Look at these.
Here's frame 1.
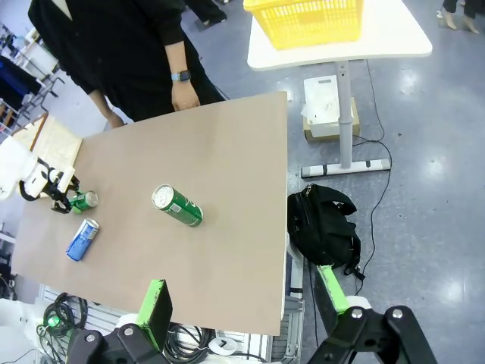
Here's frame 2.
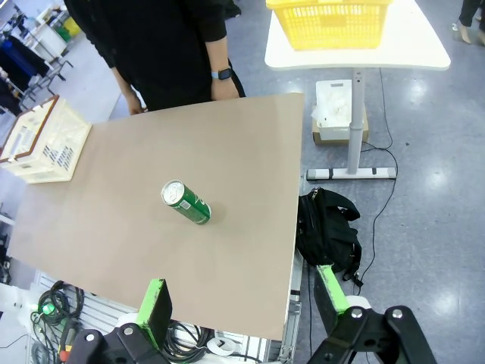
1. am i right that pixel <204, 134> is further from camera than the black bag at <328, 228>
no
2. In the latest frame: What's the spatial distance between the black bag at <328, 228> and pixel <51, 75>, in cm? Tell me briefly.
They're about 500 centimeters apart.
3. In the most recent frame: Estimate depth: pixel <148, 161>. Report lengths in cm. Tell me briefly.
Depth: 77 centimeters.
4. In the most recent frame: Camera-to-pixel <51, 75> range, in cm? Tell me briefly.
362 centimeters or so.
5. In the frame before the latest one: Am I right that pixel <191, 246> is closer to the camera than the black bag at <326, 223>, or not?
yes
